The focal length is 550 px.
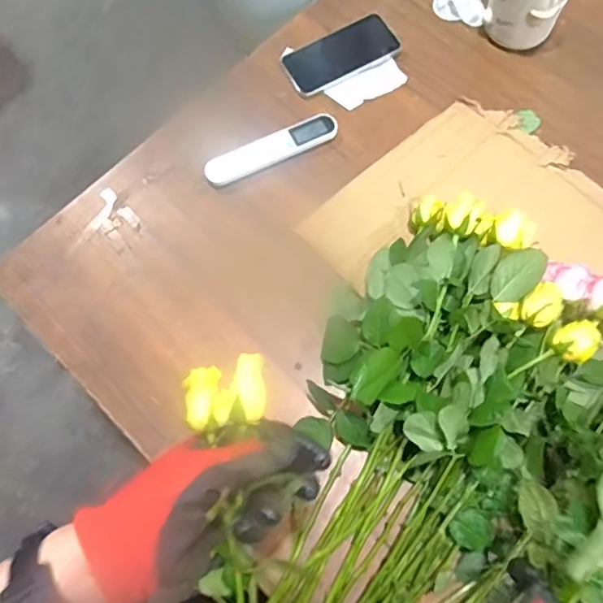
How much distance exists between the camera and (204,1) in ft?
5.212

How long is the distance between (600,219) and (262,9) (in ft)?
4.065

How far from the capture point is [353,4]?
820 mm

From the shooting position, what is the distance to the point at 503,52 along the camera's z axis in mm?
794

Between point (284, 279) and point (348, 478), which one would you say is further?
point (284, 279)

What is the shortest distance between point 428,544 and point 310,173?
44.6 centimetres

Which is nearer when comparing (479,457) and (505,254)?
(479,457)

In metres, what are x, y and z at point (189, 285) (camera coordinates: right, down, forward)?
(-0.134, -0.019, 0.661)

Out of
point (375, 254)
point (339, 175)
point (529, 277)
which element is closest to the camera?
point (529, 277)

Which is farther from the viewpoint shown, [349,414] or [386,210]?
[386,210]

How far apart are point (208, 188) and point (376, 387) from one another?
0.343 metres

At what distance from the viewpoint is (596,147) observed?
724 millimetres

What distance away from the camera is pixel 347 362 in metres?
0.595

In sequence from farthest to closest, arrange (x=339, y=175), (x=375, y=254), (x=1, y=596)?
(x=339, y=175), (x=375, y=254), (x=1, y=596)

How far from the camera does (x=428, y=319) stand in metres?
0.580

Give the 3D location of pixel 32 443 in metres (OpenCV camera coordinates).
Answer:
(-0.632, 0.334, 1.297)

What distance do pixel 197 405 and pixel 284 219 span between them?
1.230 ft

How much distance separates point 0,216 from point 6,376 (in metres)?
0.529

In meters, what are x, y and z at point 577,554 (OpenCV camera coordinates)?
(0.188, 0.172, 0.376)

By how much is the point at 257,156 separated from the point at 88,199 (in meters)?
0.220

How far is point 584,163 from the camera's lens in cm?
71.5

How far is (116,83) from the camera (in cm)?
167.5

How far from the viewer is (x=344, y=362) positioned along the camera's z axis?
0.596 metres
